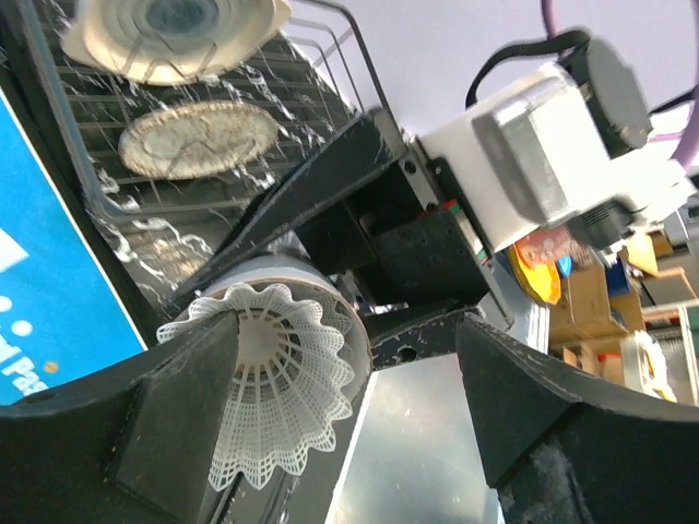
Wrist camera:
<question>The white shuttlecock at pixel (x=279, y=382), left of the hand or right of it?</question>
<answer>left</answer>
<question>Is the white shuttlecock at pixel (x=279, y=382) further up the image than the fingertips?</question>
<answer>no</answer>
